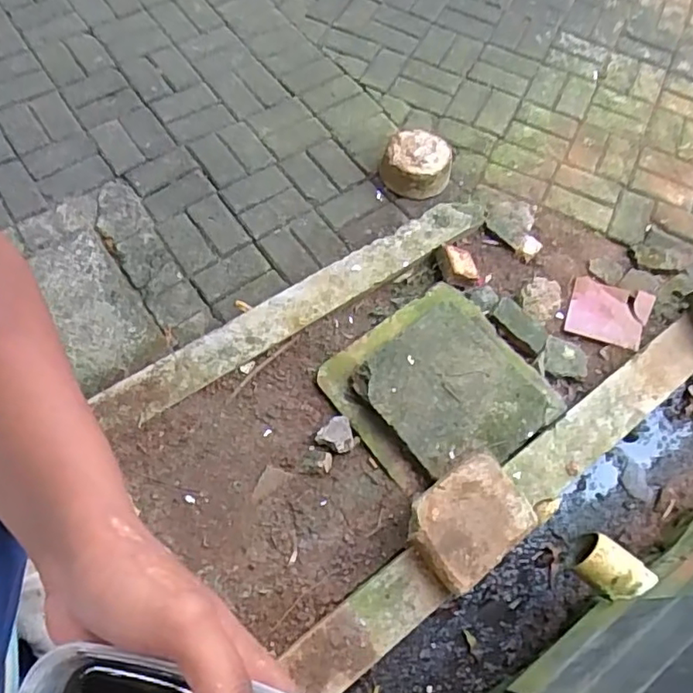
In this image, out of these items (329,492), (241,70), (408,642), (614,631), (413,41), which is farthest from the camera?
(413,41)

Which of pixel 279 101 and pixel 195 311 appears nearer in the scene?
pixel 195 311

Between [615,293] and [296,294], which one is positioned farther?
[615,293]

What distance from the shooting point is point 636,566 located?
1397mm

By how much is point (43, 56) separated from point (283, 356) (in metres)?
1.188

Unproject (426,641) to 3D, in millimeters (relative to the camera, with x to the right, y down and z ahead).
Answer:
(210, 777, 1546)

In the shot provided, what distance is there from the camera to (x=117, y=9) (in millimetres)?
1773

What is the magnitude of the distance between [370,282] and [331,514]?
0.637 metres

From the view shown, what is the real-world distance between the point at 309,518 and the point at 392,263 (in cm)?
73.9

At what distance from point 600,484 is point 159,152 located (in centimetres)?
165.2

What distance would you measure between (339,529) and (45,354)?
3.624 ft

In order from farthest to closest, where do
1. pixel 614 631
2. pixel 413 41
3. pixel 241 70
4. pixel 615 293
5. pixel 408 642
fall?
pixel 413 41, pixel 241 70, pixel 615 293, pixel 408 642, pixel 614 631

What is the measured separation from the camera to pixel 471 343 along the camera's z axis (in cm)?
152.8

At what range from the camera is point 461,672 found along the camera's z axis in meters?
1.515

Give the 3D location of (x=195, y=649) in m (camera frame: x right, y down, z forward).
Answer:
(-0.061, 0.123, 0.238)

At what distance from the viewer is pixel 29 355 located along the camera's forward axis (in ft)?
1.065

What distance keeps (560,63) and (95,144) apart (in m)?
1.789

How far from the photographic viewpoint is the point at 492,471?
1305mm

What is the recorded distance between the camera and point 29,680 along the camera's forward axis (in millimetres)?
244

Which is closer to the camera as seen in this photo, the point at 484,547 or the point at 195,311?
the point at 484,547

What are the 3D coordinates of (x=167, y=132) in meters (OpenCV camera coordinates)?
(-0.542, -0.647, 1.771)

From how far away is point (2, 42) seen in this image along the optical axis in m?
1.719

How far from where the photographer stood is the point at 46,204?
164.5 cm
